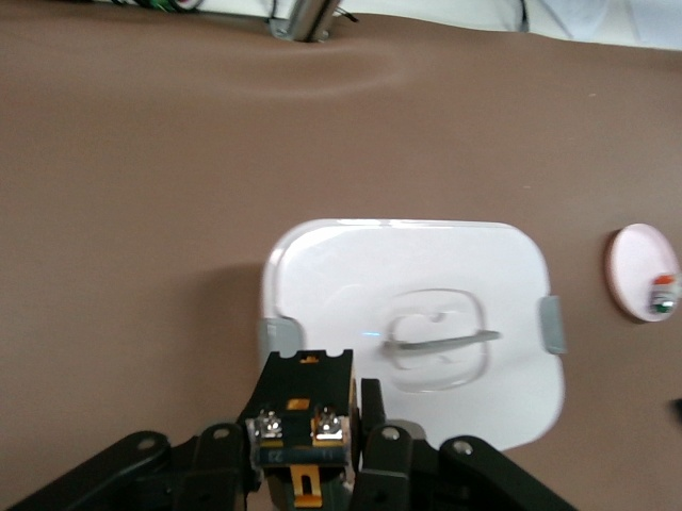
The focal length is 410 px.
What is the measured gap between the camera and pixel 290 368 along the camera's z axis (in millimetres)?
146

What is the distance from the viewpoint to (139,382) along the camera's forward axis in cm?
42.7

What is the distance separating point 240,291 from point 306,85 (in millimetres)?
291

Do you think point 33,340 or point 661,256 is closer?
point 33,340

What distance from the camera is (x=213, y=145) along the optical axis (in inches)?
19.50

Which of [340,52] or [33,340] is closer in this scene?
[33,340]

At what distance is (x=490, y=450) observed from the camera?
0.11m

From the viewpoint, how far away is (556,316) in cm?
46.1

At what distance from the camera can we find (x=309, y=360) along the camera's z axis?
15.0cm

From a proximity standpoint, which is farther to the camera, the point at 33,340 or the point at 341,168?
the point at 341,168

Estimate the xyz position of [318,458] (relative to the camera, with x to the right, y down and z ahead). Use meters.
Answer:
(-0.008, 0.057, 0.119)

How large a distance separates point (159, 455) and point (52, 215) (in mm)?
412

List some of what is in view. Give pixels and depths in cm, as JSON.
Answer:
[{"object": "upright switch", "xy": [302, 437], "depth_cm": 12.0}]

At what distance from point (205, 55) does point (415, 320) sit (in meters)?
0.41

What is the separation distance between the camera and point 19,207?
409mm

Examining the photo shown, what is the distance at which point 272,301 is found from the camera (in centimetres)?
34.5

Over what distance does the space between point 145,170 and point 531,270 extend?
445 millimetres

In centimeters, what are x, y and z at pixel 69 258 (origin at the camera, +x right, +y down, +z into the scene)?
(-28.1, -0.2, 41.9)
